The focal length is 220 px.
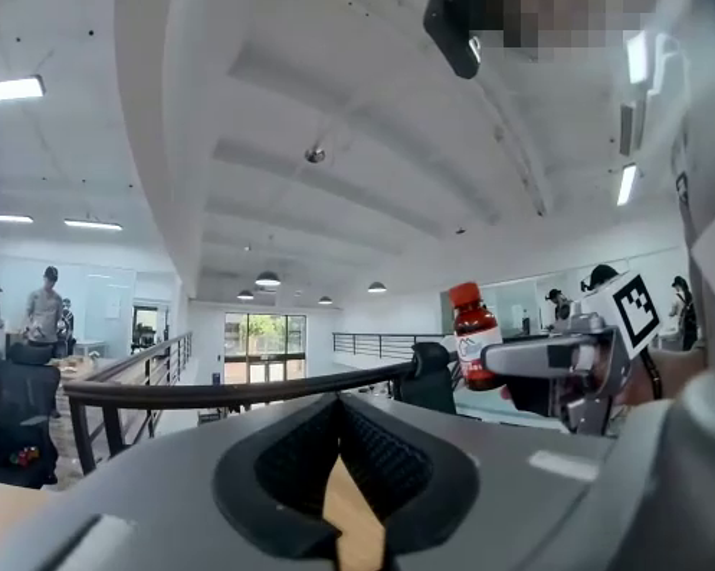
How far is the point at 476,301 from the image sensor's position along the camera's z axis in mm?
188

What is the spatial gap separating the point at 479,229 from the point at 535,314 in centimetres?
248.7

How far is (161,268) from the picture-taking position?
378.3 centimetres

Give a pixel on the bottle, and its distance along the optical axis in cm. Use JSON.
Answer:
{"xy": [468, 337], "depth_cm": 17.8}

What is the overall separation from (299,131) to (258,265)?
4.795m

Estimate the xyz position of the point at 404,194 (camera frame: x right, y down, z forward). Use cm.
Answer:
(95.0, -179.3, 410.0)

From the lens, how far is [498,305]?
5030 mm

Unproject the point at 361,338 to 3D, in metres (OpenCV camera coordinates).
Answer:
(0.150, 1.751, 6.994)

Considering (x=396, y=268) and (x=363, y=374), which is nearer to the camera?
(x=363, y=374)

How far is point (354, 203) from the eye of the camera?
13.781ft

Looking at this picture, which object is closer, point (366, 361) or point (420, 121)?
point (420, 121)

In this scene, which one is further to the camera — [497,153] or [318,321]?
[318,321]

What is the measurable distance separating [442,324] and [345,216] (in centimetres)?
372.8

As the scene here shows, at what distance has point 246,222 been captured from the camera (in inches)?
167.80

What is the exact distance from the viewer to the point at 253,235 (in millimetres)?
4828

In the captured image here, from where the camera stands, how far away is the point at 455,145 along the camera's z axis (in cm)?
271.3

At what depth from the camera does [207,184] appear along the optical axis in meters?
3.069

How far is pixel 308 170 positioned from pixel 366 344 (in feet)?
16.954
